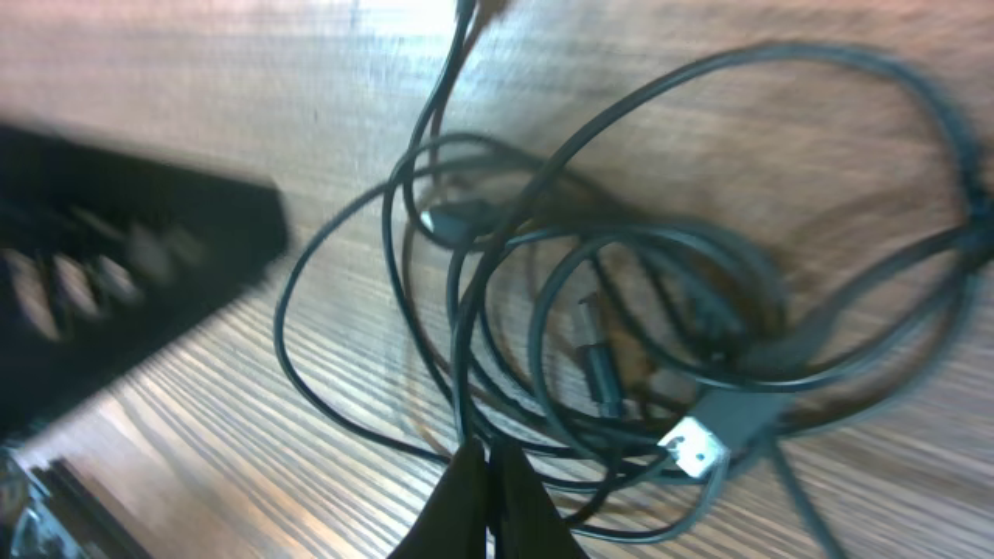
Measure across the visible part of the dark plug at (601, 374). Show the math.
Actual size ~ 3.5 cm
Edges: (580, 302), (614, 416)
Apparent size = sqrt((614 - 580)**2 + (416 - 302)**2) = 119 px
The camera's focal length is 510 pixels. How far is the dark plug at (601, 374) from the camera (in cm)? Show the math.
Depth = focal length * actual size / apparent size = 510 * 3.5 / 119 = 15.0 cm
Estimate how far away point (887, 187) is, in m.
0.113
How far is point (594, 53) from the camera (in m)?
0.144
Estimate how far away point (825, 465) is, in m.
0.126
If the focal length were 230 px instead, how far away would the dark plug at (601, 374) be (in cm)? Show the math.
Depth = focal length * actual size / apparent size = 230 * 3.5 / 119 = 6.8 cm
